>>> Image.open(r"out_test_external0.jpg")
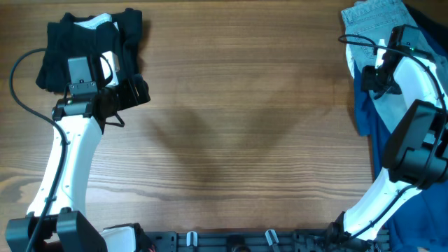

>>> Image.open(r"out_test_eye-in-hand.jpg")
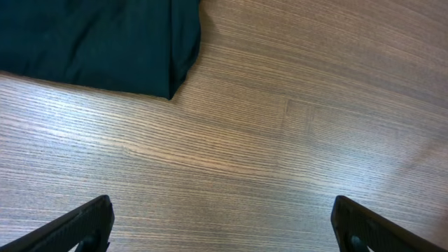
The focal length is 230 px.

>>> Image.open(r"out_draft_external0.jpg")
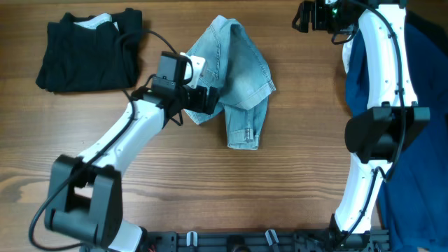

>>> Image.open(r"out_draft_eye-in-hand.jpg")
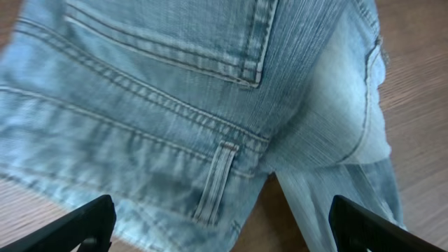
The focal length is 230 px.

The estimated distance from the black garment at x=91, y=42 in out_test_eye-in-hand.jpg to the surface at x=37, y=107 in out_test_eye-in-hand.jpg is 8.3 cm.
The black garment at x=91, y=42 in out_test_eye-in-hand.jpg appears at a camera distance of 18.7 cm.
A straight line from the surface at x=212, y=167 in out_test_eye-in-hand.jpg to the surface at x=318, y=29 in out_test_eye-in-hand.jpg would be 22.3 cm long.
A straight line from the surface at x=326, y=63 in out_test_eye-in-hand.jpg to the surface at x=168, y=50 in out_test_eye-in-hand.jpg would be 20.2 cm long.
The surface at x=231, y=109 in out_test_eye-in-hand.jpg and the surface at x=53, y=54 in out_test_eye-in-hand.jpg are 16.7 cm apart.
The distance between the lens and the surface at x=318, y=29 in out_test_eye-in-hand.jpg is 29.2 cm.
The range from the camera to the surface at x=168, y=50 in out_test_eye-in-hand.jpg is 19.9 cm.
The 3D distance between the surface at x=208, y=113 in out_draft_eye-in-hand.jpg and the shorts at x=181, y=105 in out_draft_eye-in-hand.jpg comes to 2.3 cm.
